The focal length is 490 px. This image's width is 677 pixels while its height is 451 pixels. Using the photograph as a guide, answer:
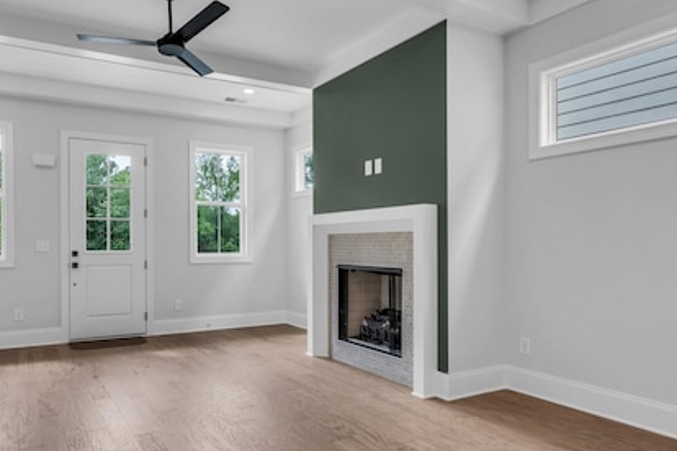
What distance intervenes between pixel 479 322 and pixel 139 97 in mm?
4456

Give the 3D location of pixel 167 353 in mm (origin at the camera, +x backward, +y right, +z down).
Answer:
(-4892, -1799, 1347)

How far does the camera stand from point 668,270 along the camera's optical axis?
330 centimetres

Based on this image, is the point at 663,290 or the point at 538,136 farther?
the point at 538,136

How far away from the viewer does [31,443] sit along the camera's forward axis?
8.50ft

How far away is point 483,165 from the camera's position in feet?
13.4

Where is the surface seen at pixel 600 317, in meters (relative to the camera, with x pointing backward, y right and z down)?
(-3.60, 1.75, 0.64)

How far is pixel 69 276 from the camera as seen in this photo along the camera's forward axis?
528 cm

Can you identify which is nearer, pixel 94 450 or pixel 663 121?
pixel 94 450

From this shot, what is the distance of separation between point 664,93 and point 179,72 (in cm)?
382

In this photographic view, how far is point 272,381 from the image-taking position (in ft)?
13.2

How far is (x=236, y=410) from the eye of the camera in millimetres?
3297

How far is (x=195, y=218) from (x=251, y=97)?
1.71 m

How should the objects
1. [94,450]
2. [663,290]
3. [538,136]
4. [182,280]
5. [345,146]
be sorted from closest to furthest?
[94,450], [663,290], [538,136], [345,146], [182,280]

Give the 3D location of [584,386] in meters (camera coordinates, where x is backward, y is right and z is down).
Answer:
(-3.65, 1.68, 1.13)

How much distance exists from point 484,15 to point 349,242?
224 centimetres

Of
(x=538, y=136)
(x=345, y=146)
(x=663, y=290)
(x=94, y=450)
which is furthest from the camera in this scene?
(x=345, y=146)

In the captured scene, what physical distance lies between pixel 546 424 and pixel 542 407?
35cm

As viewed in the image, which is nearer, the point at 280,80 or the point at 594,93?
the point at 594,93

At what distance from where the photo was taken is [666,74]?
3.41 meters

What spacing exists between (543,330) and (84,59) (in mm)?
4610

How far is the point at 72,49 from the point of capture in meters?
3.94

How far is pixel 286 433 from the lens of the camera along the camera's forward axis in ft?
9.66
